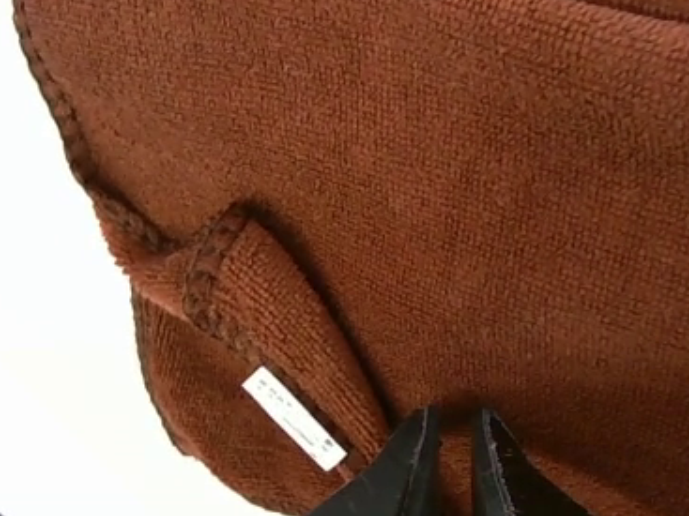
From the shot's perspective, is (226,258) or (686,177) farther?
(226,258)

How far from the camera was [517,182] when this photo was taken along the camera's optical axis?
11.7 cm

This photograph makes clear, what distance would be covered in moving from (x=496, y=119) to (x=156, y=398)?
4.67 inches

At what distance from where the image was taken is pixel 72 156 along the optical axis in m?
0.17

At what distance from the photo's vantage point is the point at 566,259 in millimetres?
116

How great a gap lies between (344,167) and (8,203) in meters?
0.15

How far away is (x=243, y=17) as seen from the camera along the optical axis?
133mm

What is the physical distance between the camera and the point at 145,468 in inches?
11.26

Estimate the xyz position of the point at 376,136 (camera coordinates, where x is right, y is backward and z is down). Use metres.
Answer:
(0.006, -0.129, -0.021)

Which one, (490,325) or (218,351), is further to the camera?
(218,351)

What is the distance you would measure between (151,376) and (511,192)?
0.11 metres

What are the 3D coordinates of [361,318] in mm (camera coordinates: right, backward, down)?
(4, -148, 12)

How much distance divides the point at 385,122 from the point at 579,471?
0.242 feet

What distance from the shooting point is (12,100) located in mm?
220

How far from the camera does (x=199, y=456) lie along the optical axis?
0.628 ft

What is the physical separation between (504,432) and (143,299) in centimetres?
9.3

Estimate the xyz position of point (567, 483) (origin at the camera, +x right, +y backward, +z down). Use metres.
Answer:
(0.030, -0.095, 0.031)

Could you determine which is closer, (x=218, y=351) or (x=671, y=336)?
(x=671, y=336)

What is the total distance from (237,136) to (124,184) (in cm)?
4.0

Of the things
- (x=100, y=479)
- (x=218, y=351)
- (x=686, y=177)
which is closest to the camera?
(x=686, y=177)

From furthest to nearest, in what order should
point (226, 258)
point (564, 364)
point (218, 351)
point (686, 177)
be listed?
point (218, 351), point (226, 258), point (564, 364), point (686, 177)

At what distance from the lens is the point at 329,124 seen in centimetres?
13.4

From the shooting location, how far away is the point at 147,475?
0.29 meters
